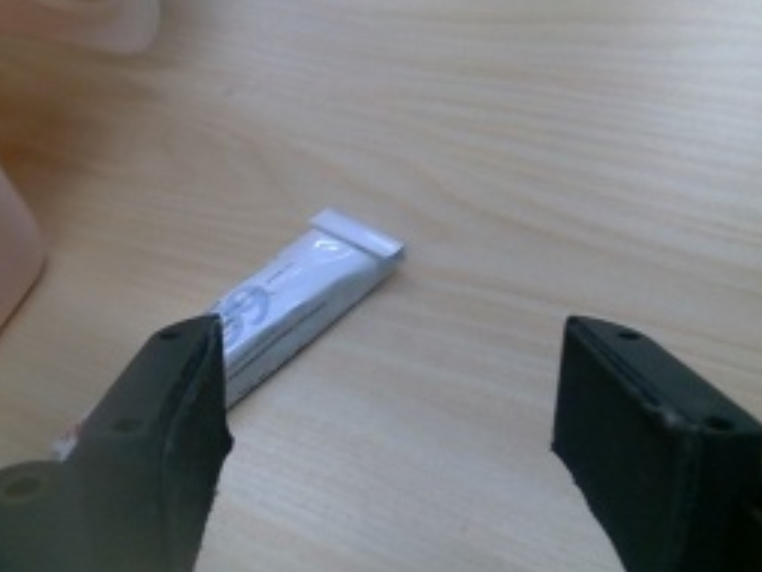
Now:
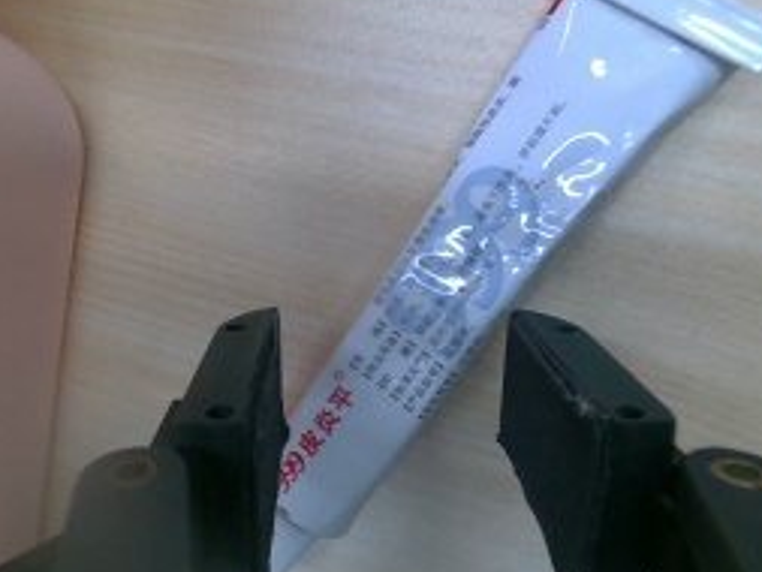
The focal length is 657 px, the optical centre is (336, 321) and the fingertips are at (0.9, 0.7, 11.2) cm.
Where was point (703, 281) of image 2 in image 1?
[377, 382]
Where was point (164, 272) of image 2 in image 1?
[53, 349]
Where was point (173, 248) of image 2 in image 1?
[65, 336]
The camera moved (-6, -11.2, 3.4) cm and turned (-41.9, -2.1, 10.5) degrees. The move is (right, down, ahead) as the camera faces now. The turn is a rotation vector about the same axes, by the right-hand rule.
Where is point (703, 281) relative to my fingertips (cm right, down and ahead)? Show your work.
In image 1: (377, 382)
Lens distortion: small
Corrected for the turn = (377, 382) rotated by (41.9, 2.1, -10.5) degrees = (375, -179)
Shift in y = -179 − 281 = -460 px
Pixels from centre = -179 − 321 = -500 px
Depth = (focal length × move down − pixels from centre × move ahead) / shift = (657 × (-11.2) − (-500) × 3.4) / (-460) = (-7358.4 − (-1700)) / (-460) = -5658.4 / (-460) = 12.3 cm
Right of the camera = (x − centre x) × depth / focal length = (703 − 336) × 12.3 / 657 = 6.9 cm
Down from the camera = (y − centre y) × depth / focal length = (281 − 321) × 12.3 / 657 = -0.7 cm
From the fingertips = (right, down, depth) − fingertips = (6.9, -0.7, 12.3) − (0.9, 0.7, 11.2) = (6.0, -1.4, 1.1) cm
Between the fingers? no
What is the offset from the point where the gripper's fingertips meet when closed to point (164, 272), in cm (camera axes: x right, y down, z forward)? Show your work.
In image 1: (53, 349)
Lens distortion: small
Corrected for the turn = (53, 349) rotated by (41.9, 2.1, -10.5) degrees = (-24, -139)
Shift in y = -139 − 272 = -411 px
Pixels from centre = -139 − 321 = -460 px
Depth = (focal length × move down − pixels from centre × move ahead) / shift = (657 × (-11.2) − (-460) × 3.4) / (-411) = (-7358.4 − (-1564)) / (-411) = -5794.4 / (-411) = 14.1 cm
Right of the camera = (x − centre x) × depth / focal length = (164 − 336) × 14.1 / 657 = -3.7 cm
Down from the camera = (y − centre y) × depth / focal length = (272 − 321) × 14.1 / 657 = -1.1 cm
From the fingertips = (right, down, depth) − fingertips = (-3.7, -1.1, 14.1) − (0.9, 0.7, 11.2) = (-4.6, -1.8, 2.9) cm
Between the fingers? no
